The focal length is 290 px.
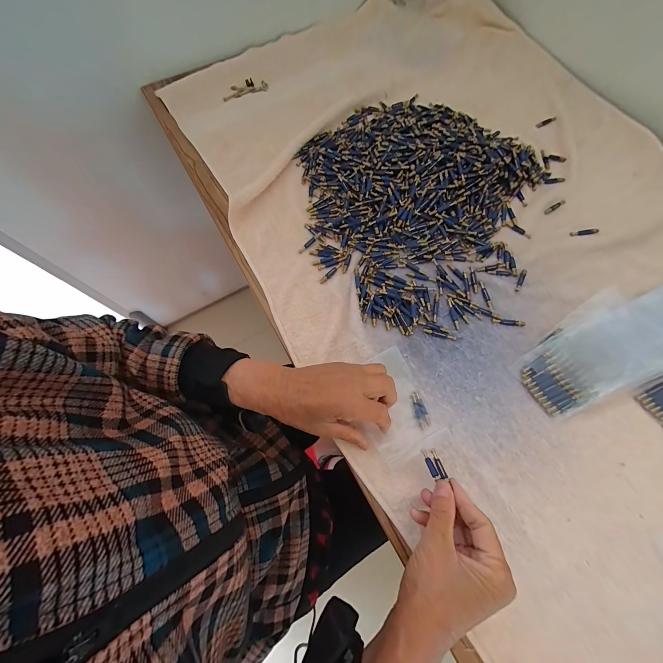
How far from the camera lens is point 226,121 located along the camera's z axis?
510 mm

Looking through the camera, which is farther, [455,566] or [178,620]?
[455,566]

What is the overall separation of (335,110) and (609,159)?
44.4 cm

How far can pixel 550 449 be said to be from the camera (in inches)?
12.45

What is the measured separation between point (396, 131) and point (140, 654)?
0.603 metres

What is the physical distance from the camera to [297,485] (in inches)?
14.75

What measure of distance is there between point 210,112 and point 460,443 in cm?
64.7

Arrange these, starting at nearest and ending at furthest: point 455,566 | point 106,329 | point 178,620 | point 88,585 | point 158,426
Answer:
point 88,585 → point 178,620 → point 455,566 → point 158,426 → point 106,329

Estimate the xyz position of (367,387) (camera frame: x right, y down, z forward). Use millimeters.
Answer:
(35, 55, 283)

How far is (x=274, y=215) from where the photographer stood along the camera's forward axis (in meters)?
0.421

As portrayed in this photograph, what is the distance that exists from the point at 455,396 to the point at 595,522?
0.572 feet

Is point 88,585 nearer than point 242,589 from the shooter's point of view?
Yes

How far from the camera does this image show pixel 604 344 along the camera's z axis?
327 mm

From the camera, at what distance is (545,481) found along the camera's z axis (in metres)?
0.305

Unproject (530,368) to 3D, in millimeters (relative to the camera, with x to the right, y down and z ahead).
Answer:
(232, 43, 339)

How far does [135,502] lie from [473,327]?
36.7 cm

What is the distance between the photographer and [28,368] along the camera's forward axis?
0.182 m

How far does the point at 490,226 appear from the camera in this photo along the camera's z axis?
0.413m

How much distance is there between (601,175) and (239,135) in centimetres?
59.0

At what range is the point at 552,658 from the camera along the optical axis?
9.97 inches

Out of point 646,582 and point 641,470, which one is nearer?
point 646,582

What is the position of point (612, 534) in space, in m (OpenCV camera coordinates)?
(0.278, 0.201, 0.289)

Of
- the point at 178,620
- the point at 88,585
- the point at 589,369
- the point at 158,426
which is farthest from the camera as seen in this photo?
the point at 589,369
